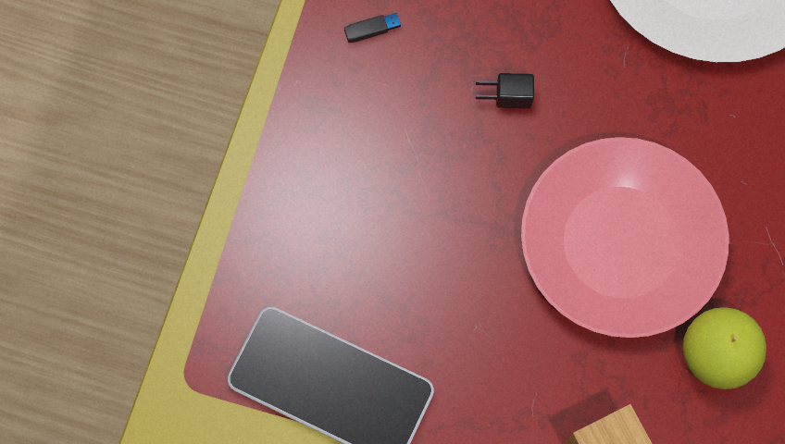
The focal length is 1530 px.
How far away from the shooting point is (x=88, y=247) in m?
1.931

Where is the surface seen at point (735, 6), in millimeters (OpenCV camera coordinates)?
(297, -187, 1328)

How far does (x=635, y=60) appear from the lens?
4.323ft

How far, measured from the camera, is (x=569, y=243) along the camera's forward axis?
1268mm

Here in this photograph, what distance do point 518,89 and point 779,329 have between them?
292 mm

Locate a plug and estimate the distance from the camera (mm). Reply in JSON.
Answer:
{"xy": [511, 91], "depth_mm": 1280}

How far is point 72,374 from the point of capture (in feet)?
6.189

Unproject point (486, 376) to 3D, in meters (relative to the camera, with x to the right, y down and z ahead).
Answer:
(0.076, 0.125, 1.242)

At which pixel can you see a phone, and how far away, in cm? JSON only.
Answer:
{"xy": [329, 382], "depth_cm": 123.1}

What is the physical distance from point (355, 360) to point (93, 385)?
735 millimetres

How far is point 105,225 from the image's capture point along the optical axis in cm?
193.9

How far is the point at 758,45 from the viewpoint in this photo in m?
1.304

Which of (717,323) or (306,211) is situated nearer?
(717,323)

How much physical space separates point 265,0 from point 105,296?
445mm

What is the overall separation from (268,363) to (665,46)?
0.428 meters

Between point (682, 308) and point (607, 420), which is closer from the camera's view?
point (607, 420)

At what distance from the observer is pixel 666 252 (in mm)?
1267

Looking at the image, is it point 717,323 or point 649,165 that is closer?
point 717,323

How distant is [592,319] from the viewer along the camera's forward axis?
1236 mm
